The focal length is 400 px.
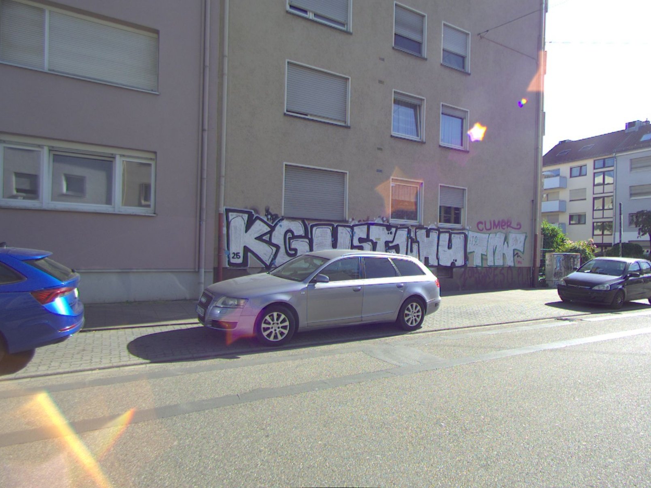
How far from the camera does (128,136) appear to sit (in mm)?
9313

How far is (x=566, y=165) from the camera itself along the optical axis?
157 feet

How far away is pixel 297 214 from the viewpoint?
11.4 metres

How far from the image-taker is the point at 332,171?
1201 centimetres

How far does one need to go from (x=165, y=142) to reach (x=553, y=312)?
1032cm

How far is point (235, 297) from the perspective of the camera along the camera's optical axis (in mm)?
6196

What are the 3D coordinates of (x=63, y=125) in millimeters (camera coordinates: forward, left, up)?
(8736, 5556, 2409)

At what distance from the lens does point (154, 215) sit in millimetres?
9580

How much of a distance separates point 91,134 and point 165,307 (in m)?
3.96

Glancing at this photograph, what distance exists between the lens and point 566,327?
8.06m

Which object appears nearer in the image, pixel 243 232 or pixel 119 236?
pixel 119 236

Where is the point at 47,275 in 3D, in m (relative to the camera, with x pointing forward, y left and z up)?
(5.15, 3.47, -0.38)

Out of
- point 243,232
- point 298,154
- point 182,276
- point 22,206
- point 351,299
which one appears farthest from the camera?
point 298,154

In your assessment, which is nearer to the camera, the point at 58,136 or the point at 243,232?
the point at 58,136

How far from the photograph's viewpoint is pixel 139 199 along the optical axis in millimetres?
9658

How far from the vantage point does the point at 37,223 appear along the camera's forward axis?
852cm

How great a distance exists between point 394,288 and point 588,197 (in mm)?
48233

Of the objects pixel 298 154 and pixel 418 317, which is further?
pixel 298 154

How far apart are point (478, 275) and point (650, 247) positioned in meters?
32.8

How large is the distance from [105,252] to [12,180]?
17.6 feet

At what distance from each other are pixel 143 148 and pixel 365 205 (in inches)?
248

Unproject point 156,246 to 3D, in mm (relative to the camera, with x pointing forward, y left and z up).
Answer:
(9603, 3974, -60)

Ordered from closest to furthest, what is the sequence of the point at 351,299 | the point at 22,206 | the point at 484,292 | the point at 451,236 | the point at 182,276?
the point at 351,299 → the point at 22,206 → the point at 182,276 → the point at 484,292 → the point at 451,236
